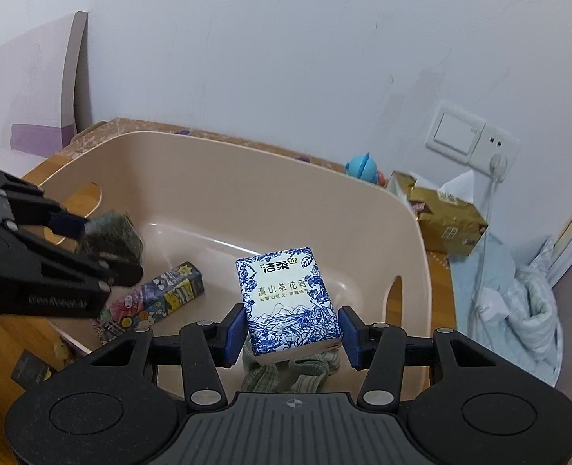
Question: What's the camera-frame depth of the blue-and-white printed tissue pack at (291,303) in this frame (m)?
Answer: ~0.137 metres.

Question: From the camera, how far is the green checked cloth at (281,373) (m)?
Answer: ~0.195 metres.

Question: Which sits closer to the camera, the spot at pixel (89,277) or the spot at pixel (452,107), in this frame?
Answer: The spot at pixel (89,277).

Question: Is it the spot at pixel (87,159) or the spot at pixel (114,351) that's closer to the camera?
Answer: The spot at pixel (114,351).

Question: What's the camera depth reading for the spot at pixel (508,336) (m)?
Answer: ~0.351 metres.

